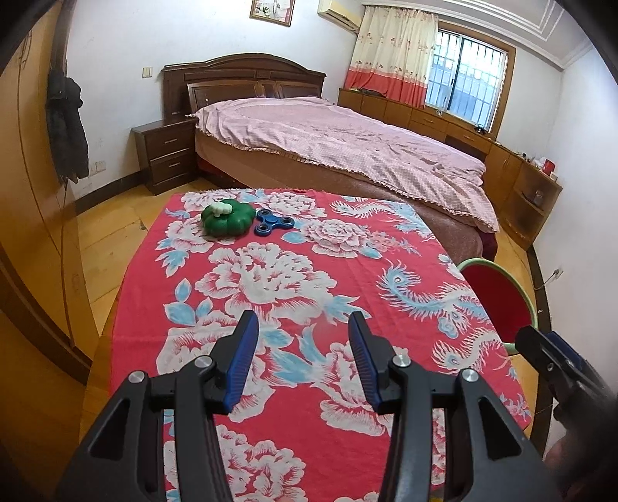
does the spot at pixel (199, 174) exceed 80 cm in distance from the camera Yes
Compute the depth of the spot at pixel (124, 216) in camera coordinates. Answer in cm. 125.1 cm
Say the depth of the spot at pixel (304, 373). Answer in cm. 22.4 cm
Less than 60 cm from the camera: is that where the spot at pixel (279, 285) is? Yes
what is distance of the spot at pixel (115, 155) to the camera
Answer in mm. 1278 mm
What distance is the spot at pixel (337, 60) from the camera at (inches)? 97.8 in
